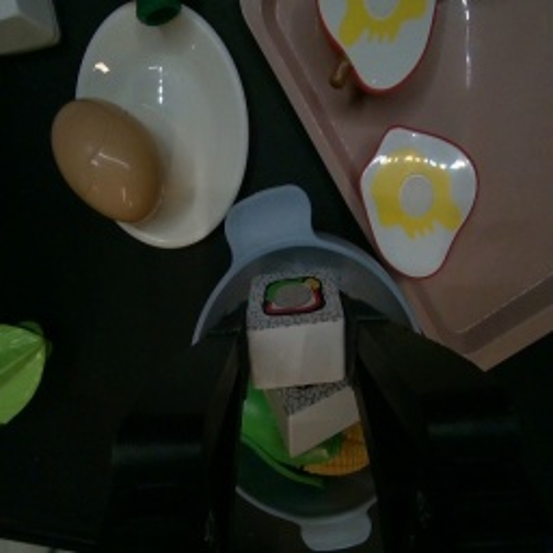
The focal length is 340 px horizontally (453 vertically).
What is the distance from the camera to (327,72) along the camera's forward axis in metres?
0.202

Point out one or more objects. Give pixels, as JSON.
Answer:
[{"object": "pink tray", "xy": [487, 260]}, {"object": "brown egg", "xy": [109, 165]}, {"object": "grey bowl", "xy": [303, 234]}, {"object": "white plate", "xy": [193, 87]}]

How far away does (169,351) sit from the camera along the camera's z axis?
0.270 meters
